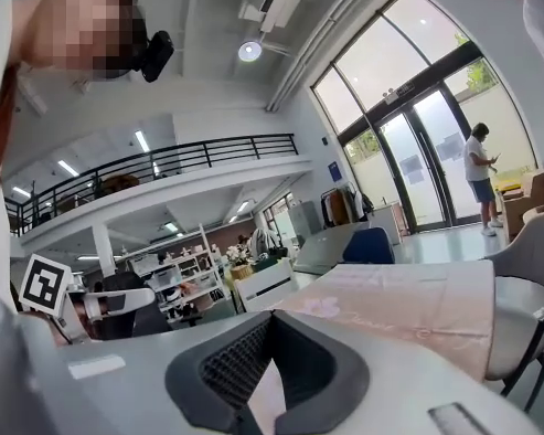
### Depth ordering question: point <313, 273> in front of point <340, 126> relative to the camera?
yes

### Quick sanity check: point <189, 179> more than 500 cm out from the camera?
no

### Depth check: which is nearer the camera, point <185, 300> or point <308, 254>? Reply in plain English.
Between point <185, 300> and point <308, 254>, the lens is nearest to point <185, 300>.

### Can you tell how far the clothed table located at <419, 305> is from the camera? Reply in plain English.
Along the camera's viewing axis, the clothed table located at <419, 305> is 31 cm out.

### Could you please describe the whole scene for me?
The view is a wide-angle shot of a bright indoor space with a high ceiling, a railed upper level and tall glass doors. Dark gripper fingers are in the foreground, with a cloth-covered table and chairs beyond them and cluttered shelves further back. A person in a white top and blue shorts stands near the doors, and part of another person's blurred head is at the top left.

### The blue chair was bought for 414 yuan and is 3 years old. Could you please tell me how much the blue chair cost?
414 yuan

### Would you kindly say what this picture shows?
It shows a robot gripper's view of a large, bright room with a covered table, chairs, shelves, glass doors and a person standing near the doors.

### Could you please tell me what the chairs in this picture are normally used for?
Sitting on

